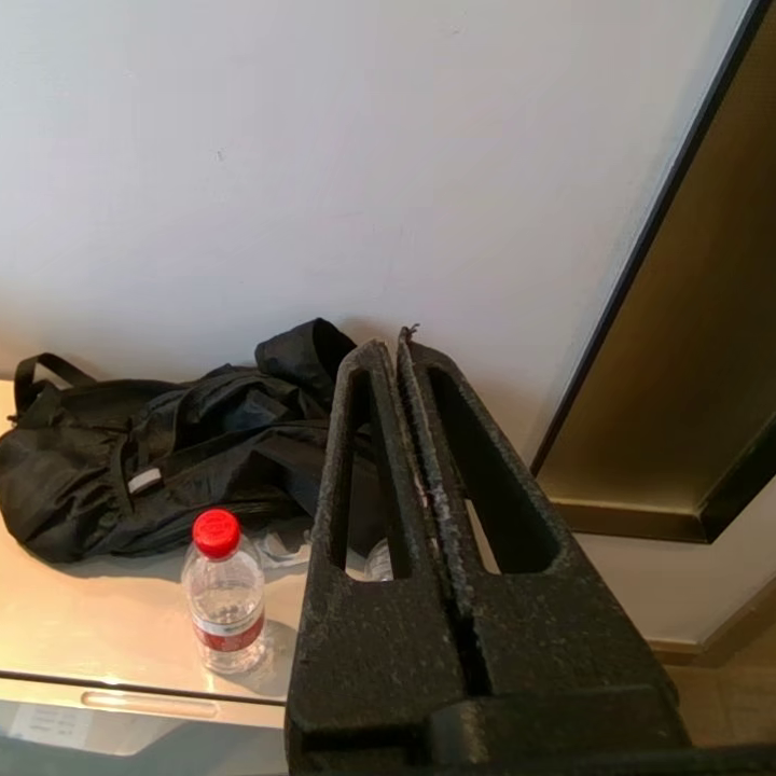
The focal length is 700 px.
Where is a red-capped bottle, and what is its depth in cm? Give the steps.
Location: (221, 578)
Edges: (187, 592), (262, 589)
Span in the image = sqrt((262 - 187)^2 + (592 - 589)^2) = 75 px
True span: about 5.5 cm
Distance = focal length * true span / span in the image = 700 * 5.5 / 75 = 51.3 cm
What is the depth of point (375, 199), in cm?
61.1
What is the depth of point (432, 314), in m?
0.706
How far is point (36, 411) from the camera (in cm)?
68.2
